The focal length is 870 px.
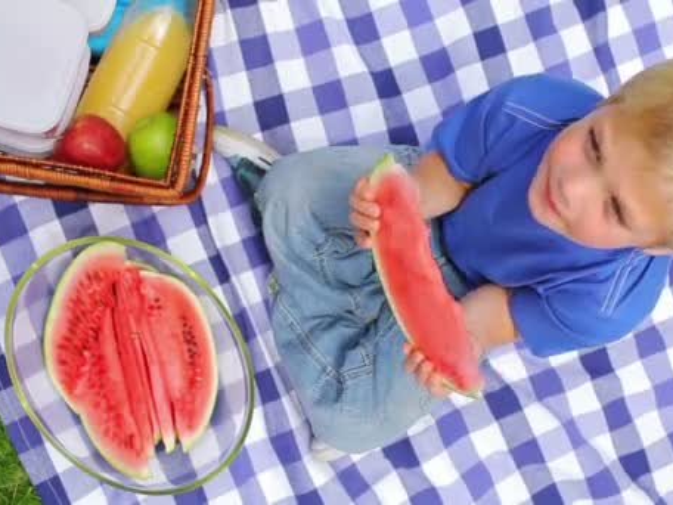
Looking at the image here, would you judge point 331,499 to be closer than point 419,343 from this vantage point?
No

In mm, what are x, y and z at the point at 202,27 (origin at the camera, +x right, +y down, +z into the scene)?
(-188, -317, 1235)

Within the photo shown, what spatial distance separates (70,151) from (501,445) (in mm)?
860

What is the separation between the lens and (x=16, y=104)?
125 cm

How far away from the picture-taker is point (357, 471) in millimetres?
1457

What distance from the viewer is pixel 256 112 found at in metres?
1.49

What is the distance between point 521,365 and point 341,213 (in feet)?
1.48

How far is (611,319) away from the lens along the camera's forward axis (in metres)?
1.19

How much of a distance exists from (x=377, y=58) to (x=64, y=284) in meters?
0.66

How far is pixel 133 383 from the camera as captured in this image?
48.7 inches

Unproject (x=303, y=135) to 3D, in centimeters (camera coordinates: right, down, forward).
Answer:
(-6, -20, 150)

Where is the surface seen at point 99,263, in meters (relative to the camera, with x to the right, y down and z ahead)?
(-0.35, 0.02, 1.29)

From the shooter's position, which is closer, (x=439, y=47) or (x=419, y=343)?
(x=419, y=343)

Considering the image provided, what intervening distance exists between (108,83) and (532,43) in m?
0.75

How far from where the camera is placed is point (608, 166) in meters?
0.95

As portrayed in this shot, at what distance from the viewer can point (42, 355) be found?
1.27 meters

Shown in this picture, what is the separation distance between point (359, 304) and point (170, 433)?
1.14ft

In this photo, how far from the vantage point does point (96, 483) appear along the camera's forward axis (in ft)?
4.54

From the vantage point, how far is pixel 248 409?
1320 mm

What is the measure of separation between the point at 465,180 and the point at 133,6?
568 mm

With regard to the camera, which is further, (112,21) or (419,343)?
(112,21)
